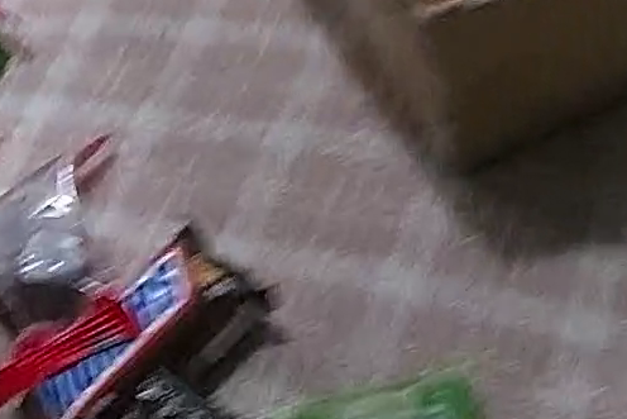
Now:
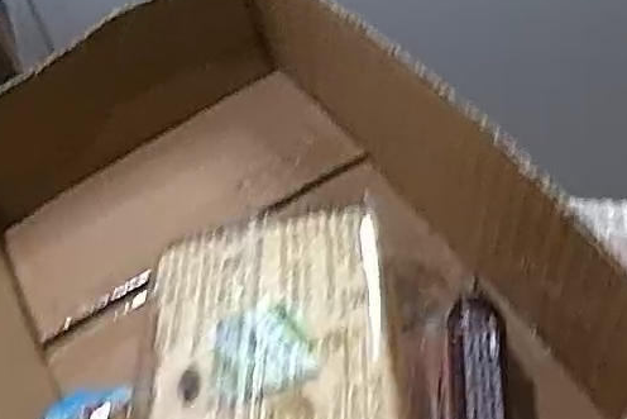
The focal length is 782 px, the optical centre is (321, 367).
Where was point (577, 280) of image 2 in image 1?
out of view
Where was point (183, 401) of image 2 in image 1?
out of view
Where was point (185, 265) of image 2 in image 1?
out of view
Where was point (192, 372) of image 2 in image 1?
out of view
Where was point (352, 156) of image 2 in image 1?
out of view
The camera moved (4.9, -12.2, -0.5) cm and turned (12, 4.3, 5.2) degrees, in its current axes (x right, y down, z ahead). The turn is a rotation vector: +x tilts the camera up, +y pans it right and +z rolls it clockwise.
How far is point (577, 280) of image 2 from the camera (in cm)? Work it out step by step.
Match in image 1: out of view, so can't triangulate
Depth ≈ 21.8 cm
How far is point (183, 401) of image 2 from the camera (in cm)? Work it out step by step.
Match in image 1: out of view, so can't triangulate
Depth ≈ 23.3 cm
